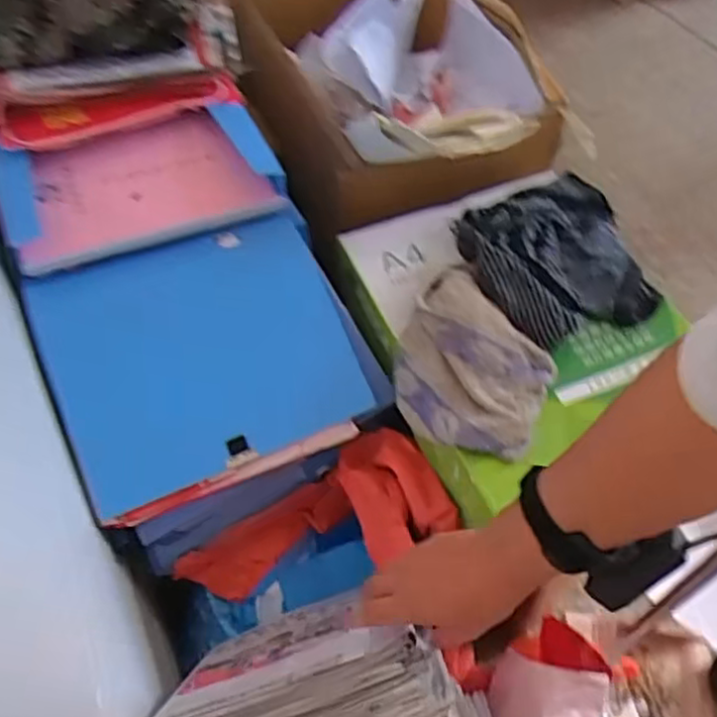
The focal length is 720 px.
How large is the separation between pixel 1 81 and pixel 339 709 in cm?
94.7

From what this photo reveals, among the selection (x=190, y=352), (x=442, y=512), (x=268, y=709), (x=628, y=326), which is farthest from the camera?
(x=190, y=352)

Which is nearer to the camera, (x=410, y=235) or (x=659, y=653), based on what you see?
(x=410, y=235)

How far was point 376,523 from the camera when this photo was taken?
0.762m

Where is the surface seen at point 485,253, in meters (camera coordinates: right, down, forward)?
(0.142, -0.118, 0.801)

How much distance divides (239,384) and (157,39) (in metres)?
0.574

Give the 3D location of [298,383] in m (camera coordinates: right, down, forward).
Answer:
(-0.078, 0.033, 0.932)

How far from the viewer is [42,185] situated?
2.778ft

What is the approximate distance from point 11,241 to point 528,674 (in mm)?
745

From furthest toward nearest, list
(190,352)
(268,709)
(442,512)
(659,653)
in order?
(659,653)
(190,352)
(442,512)
(268,709)

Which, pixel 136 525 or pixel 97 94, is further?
pixel 97 94

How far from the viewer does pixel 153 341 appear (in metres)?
0.885

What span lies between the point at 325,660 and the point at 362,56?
0.834 meters

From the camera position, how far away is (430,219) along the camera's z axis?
2.990 ft

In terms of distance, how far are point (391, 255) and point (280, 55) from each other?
0.451m

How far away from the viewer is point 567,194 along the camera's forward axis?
35.32 inches

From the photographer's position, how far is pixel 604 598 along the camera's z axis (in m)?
0.484

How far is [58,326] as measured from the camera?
84.6 cm

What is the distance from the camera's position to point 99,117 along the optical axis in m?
0.887

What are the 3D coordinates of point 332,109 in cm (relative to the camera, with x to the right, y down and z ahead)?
(-4.4, -41.8, 120.1)

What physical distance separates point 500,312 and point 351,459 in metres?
0.240

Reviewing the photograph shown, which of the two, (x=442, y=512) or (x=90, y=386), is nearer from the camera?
(x=442, y=512)

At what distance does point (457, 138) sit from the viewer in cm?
88.1
